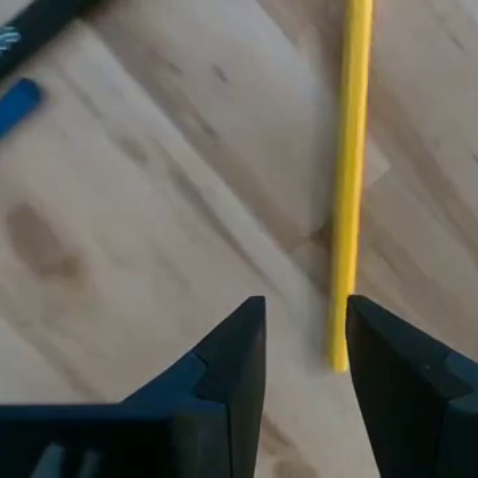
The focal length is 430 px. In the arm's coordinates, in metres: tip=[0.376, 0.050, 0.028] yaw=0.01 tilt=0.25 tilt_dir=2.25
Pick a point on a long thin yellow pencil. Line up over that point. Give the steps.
Long thin yellow pencil: at (345, 274)
Going straight down, the gripper lands at: (318, 277)
Gap right in the picture ≈ 0.009 m
Gap up in the picture ≈ 0.003 m
Picture right, in the arm's axes = (cos(yaw), sin(yaw)) = (cos(0.01), sin(0.01)) = (1.000, 0.010)
Picture up, in the arm's axes = (-sin(yaw), cos(yaw)) = (-0.010, 1.000)
Move = gap right × picture right + gap up × picture up = 0.009 × (1.000, 0.010) + 0.003 × (-0.010, 1.000) = (0.009, 0.003) m
New position = tip + move = (0.376, 0.050) + (0.009, 0.003) = (0.385, 0.053) m
Length of the move = √(0.009² + 0.003²) = 0.009 m
Lined up already (within 0.02 m)? 0.009 < 0.02, so yes
